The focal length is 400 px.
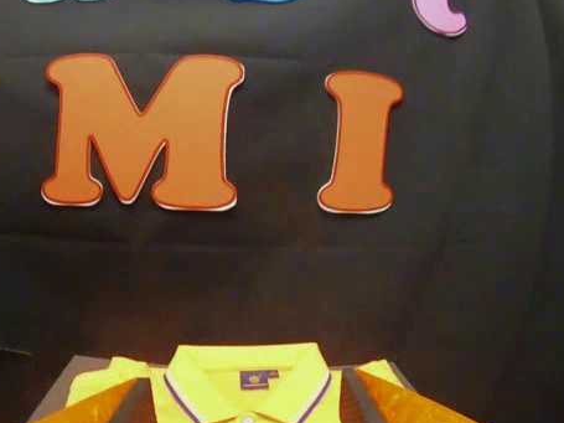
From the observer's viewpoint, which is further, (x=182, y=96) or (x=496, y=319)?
(x=496, y=319)

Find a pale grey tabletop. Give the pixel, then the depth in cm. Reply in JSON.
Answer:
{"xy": [79, 366], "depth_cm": 40.7}

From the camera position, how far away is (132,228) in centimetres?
72.3

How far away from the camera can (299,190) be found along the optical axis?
77.5cm

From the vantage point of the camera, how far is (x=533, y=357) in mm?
894

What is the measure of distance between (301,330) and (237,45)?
68.0cm

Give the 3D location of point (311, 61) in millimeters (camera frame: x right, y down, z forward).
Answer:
(64, -345, 751)

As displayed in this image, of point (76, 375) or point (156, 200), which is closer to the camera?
point (76, 375)

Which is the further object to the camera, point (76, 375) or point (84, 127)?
point (84, 127)

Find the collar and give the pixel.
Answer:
(248, 387)

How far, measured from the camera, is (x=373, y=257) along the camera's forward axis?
82.2 centimetres

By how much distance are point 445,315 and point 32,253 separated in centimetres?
93.4

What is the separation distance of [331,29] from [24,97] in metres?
0.652

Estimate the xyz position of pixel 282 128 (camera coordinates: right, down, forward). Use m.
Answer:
(0.001, -0.183, 0.755)

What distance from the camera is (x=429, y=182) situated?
32.67 inches

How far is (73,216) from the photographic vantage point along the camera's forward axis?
0.697m

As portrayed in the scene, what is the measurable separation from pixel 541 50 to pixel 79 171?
123.1cm

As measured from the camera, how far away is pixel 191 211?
2.429 ft

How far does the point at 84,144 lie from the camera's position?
26.85 inches
